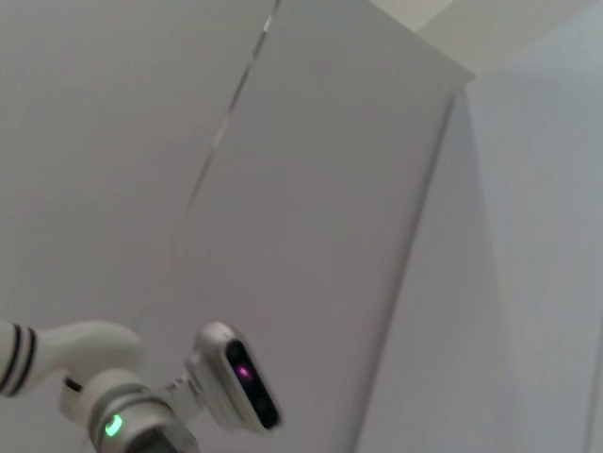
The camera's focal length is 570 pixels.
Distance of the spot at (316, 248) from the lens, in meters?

0.838m.

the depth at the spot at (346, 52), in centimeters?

90.9cm.

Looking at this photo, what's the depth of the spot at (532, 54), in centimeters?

82.3cm.

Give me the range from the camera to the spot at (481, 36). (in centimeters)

134.0cm.

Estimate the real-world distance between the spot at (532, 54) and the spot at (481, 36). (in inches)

22.1in.

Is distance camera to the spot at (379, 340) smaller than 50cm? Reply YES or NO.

NO.

